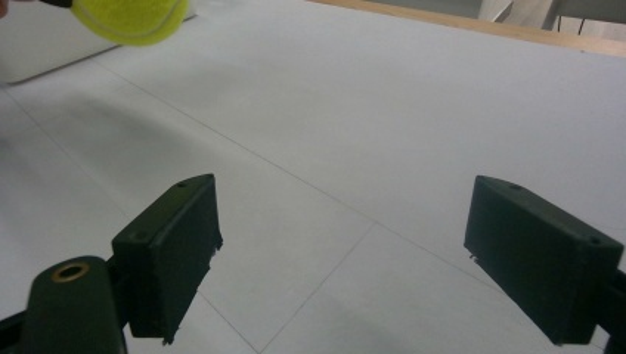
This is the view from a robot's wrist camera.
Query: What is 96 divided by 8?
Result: 96 divided by 8 is 12.
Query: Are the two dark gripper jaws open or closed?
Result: Open
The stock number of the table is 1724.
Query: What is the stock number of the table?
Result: 1724
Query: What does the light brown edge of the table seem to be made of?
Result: Wood
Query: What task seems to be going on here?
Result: Perhaps picking up or receiving a ball
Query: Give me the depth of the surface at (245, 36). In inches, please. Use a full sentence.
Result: The surface at (245, 36) sits 16.2 inches from the camera.
